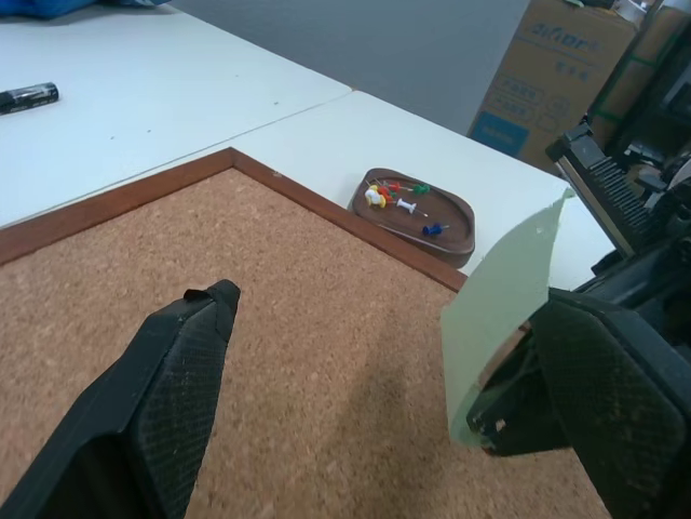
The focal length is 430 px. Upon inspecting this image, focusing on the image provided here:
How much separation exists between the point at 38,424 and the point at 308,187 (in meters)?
0.209

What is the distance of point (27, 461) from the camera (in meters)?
0.118

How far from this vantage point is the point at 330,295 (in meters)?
0.207

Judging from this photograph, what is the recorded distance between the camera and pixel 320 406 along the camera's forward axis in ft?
0.519

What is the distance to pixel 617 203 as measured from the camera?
149mm

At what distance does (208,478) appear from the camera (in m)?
0.128

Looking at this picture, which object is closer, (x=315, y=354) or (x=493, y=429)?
(x=493, y=429)

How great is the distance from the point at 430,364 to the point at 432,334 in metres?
0.020

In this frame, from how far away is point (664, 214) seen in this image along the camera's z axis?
13.2 centimetres

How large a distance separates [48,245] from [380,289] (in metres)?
0.154

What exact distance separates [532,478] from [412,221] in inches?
6.81

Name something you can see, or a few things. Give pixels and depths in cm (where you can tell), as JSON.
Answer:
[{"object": "note", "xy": [502, 315]}, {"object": "dark brown oval tray", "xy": [416, 211], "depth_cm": 30.2}]

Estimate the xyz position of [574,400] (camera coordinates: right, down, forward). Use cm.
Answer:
(4.3, 2.6, 7.9)

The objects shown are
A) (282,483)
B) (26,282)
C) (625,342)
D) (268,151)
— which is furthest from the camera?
(268,151)

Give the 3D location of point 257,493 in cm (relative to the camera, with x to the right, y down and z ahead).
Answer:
(-2.7, 7.0, 12.8)

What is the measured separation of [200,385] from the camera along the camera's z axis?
78 mm

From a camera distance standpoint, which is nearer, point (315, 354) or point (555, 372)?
point (555, 372)

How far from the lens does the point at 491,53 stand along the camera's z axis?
0.649 meters
